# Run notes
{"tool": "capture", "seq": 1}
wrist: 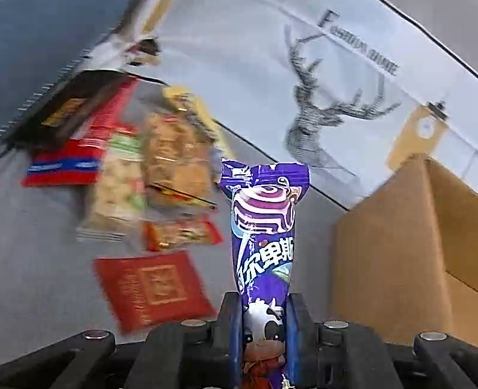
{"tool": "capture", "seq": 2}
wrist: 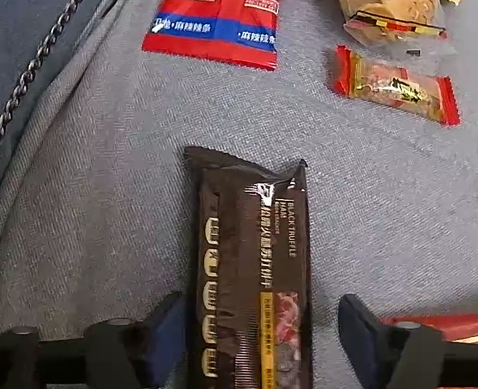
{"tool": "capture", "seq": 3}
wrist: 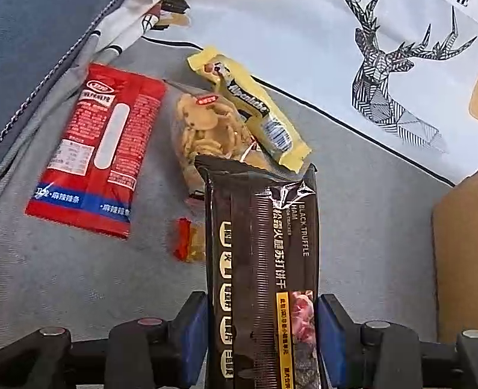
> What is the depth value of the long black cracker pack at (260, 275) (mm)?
146 mm from the camera.
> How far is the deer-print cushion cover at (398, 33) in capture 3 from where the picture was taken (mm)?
About 461 mm from the camera.
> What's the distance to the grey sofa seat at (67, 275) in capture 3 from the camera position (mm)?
It's roughly 234 mm from the lens.
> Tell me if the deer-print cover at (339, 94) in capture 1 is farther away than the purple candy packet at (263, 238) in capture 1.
Yes
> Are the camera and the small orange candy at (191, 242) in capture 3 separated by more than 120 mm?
Yes
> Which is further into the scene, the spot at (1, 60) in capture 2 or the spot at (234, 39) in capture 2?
Probably the spot at (234, 39) in capture 2.
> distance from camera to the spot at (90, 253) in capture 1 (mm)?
Close to 306 mm.
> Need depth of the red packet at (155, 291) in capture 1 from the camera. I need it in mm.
It's roughly 305 mm from the lens.
